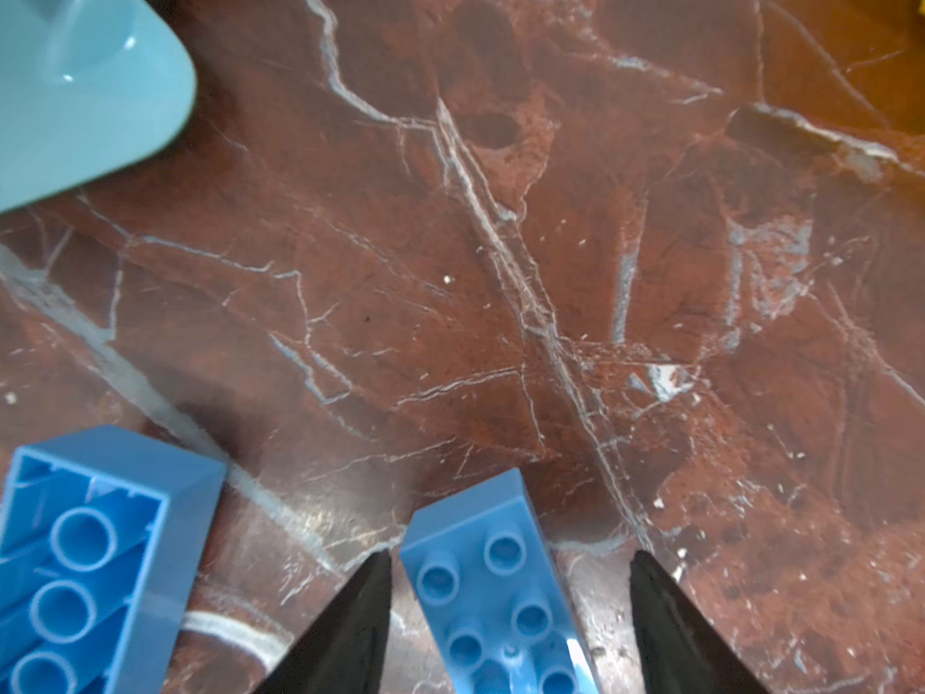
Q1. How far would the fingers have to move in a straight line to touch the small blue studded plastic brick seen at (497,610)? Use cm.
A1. 0.7 cm

